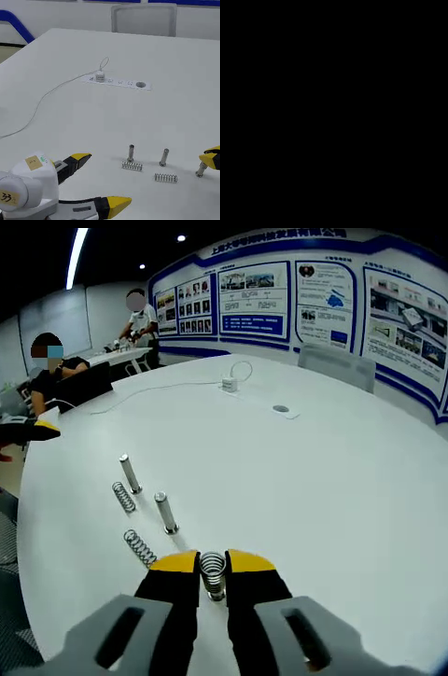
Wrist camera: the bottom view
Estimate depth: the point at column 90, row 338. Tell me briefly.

Around 3.07 m.

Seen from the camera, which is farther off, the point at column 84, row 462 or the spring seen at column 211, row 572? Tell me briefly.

The point at column 84, row 462 is further.

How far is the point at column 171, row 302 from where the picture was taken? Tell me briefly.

Close to 2.99 m.

